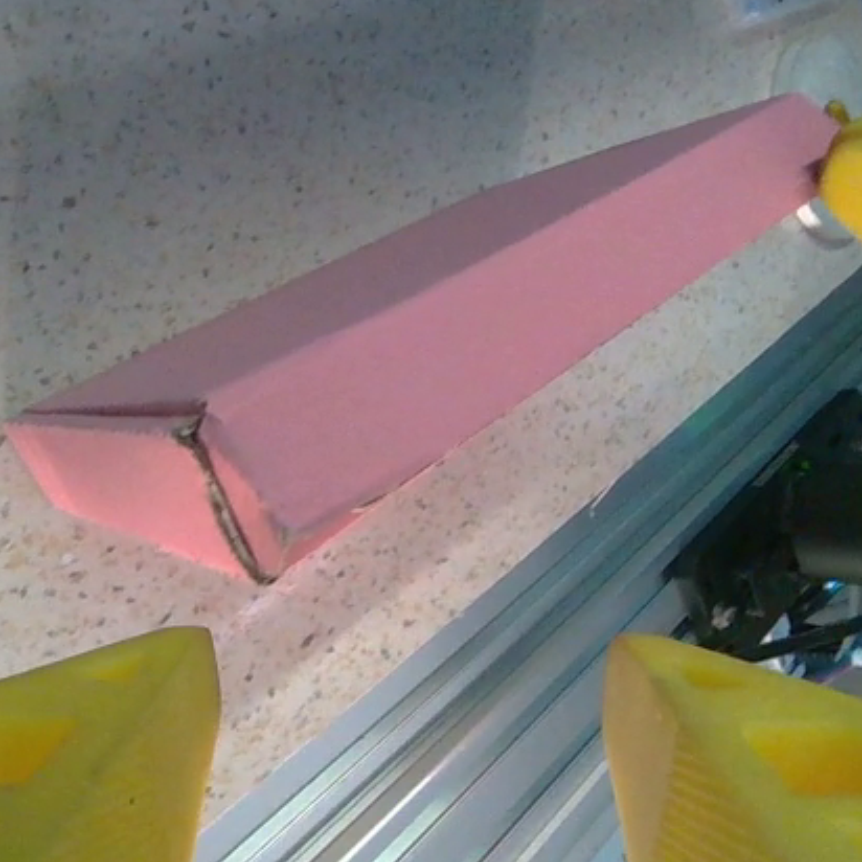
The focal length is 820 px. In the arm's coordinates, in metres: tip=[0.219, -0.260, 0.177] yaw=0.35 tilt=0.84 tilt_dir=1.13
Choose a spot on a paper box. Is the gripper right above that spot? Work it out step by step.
Paper box: pixel (237, 440)
Where the gripper would land: (41, 535)
Gap right in the image ~ -0.004 m
Gap up in the image ~ 0.027 m
Image right, in the arm's axes = (cos(yaw), sin(yaw)) = (cos(0.35), sin(0.35)) = (0.939, 0.343)
Image up, in the arm's axes = (-sin(yaw), cos(yaw)) = (-0.343, 0.939)
Move = gap right * image right + gap up * image up = -0.004 * (0.939, 0.343) + 0.027 * (-0.343, 0.939) = (-0.013, 0.024) m
New position = tip + move = (0.219, -0.260) + (-0.013, 0.024) = (0.206, -0.236) m
Length of the move = sqrt((-0.013)**2 + 0.024**2) = 0.027 m
Lined up (within 0.02 m)? 0.027 >= 0.02, so no
